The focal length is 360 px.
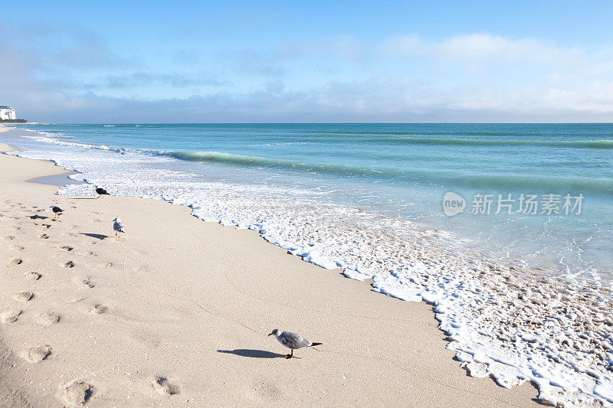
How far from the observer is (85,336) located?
3.51 metres

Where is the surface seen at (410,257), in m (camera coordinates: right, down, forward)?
(1.81, 0.93, 6.29)

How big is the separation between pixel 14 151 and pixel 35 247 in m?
24.7

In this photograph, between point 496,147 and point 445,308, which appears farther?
point 496,147

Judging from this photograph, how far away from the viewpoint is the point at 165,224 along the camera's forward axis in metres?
7.93

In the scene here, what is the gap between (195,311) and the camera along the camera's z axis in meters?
4.25

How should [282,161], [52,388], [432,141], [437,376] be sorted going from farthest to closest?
1. [432,141]
2. [282,161]
3. [437,376]
4. [52,388]

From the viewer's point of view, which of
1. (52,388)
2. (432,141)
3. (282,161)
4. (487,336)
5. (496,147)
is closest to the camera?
(52,388)

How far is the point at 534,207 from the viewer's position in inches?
412

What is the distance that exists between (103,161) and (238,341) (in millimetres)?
20779

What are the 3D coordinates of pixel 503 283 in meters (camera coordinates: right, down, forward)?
(2.89, 1.17, 5.29)

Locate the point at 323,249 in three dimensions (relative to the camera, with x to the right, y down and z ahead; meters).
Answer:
(0.31, 0.84, 6.60)

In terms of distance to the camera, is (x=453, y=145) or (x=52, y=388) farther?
(x=453, y=145)

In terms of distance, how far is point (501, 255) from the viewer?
648 centimetres

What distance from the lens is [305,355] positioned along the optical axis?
355 cm

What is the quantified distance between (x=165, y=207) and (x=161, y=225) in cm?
192

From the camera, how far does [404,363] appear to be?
353 centimetres

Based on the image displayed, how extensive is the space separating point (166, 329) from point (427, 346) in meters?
2.76

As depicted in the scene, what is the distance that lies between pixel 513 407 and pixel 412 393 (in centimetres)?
84

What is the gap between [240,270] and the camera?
219 inches

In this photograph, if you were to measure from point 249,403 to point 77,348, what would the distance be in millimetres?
1721

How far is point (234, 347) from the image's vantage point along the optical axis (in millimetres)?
3602

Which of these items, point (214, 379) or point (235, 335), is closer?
point (214, 379)
